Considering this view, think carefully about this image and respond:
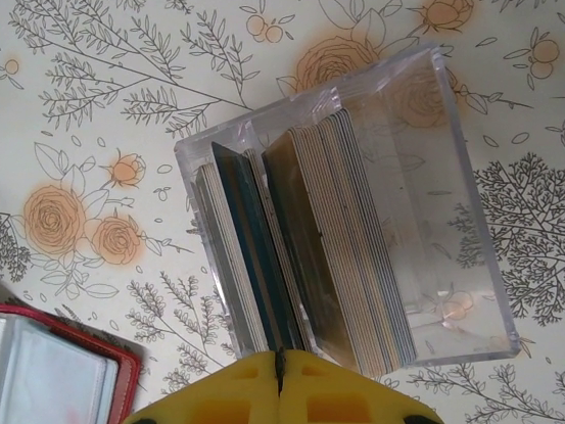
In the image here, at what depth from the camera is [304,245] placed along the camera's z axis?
0.14 m

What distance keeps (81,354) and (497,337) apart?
0.700 feet

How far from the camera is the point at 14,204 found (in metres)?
0.23

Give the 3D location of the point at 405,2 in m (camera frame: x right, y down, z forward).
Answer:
(0.056, -0.095, 0.182)

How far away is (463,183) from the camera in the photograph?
184 millimetres

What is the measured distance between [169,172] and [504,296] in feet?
0.57

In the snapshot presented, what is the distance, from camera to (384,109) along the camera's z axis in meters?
0.19

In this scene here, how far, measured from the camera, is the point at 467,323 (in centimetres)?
18.8

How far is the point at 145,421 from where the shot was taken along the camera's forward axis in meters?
0.06

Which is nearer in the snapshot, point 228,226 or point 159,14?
point 228,226

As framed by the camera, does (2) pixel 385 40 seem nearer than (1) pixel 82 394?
Yes

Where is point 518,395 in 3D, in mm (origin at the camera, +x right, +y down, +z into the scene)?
(111, 87, 187)

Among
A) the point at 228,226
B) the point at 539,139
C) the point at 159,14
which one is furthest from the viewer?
the point at 159,14

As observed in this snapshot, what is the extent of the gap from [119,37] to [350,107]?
127mm

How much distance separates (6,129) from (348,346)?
22.2 centimetres

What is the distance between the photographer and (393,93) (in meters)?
0.19

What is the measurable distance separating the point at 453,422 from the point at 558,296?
7.8 centimetres

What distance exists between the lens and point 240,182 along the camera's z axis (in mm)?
145

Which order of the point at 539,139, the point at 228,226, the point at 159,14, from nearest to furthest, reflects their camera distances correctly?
the point at 228,226 → the point at 539,139 → the point at 159,14

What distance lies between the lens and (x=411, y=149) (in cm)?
18.7

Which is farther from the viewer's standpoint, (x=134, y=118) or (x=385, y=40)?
(x=134, y=118)

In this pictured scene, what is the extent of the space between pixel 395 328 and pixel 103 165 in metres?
0.17

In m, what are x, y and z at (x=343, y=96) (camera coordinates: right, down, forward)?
(0.029, -0.054, 0.189)
